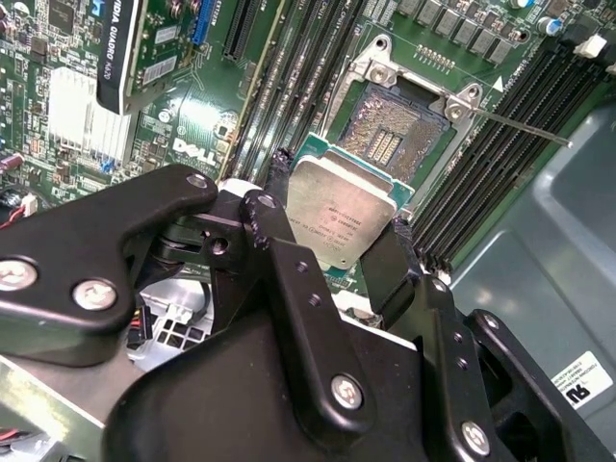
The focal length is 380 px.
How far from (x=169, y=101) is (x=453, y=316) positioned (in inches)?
7.28

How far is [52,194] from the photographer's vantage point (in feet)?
0.819

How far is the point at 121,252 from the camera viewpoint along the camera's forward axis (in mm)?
73

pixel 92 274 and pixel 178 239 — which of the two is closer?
pixel 92 274

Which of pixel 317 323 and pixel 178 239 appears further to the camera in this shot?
pixel 178 239

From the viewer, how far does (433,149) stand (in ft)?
0.721

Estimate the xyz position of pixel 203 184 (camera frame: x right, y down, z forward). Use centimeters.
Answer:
(-2.9, -1.2, 10.6)

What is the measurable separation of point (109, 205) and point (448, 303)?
0.096 metres

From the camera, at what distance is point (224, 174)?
0.768 ft

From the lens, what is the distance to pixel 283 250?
9.1 centimetres

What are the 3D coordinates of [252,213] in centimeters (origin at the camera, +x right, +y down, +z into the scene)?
(-1.5, -0.4, 10.7)

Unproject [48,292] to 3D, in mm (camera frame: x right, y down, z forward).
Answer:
(-40, 10, 59)

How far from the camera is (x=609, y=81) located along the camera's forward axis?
0.629 feet

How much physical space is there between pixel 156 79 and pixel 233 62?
51mm

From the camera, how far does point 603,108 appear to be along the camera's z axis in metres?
0.201

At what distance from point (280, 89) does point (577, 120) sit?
0.537 feet

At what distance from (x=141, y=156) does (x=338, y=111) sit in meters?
0.122

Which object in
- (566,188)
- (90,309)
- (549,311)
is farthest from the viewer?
(566,188)

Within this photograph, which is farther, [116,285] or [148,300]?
[148,300]

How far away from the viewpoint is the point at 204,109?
214 millimetres

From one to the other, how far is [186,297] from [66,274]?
260mm

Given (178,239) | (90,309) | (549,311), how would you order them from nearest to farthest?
(90,309) < (178,239) < (549,311)

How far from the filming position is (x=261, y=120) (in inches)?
8.42
